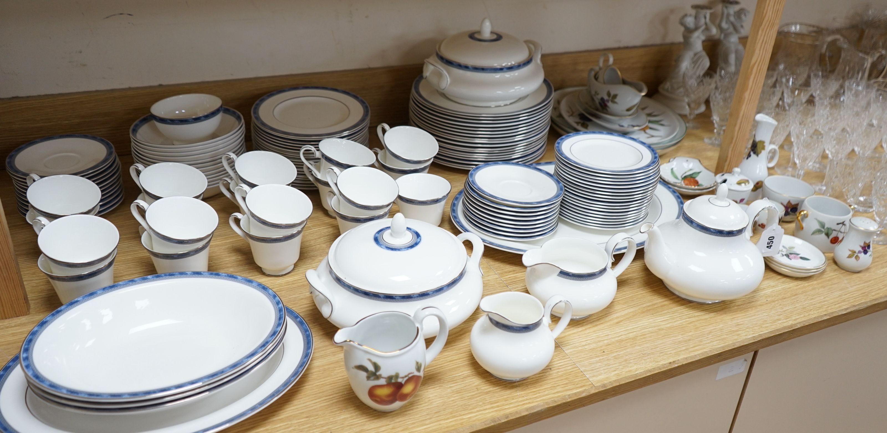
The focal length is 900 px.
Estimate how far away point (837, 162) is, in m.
1.537
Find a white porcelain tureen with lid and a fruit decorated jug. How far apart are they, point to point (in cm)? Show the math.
White porcelain tureen with lid: pixel (397, 273), depth ≈ 111.6 cm
Fruit decorated jug: pixel (388, 356), depth ≈ 100.5 cm
Difference across the image ≈ 8.5 cm
Depth difference = 111.6 − 100.5 = 11.1 cm
Total distance = √(difference across the image² + depth difference²) = √(8.5² + 11.1²) = 14.0 cm
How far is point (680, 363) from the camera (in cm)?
115.9
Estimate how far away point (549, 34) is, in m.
1.765
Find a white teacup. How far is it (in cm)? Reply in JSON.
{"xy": [176, 223], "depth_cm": 125.0}
